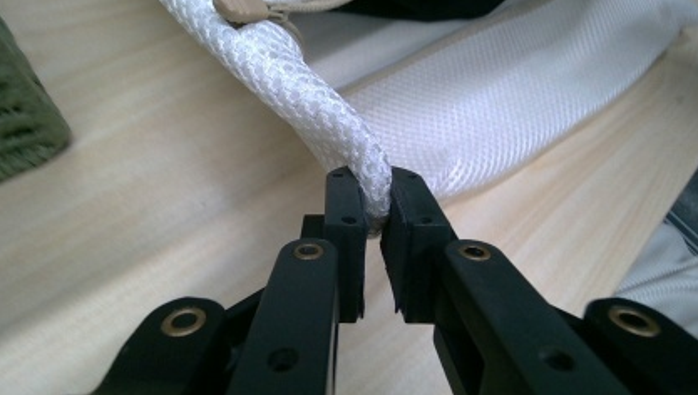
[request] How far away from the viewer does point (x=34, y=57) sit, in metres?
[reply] Approximately 0.15 m.
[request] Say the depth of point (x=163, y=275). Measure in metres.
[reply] Depth: 0.13 m.
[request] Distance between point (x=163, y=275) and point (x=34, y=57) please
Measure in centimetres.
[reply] Best guess: 11 cm.
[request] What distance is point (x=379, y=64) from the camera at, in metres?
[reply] Approximately 0.19 m.
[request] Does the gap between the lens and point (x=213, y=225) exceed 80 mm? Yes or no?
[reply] yes
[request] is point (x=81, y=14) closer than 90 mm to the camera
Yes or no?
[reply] no
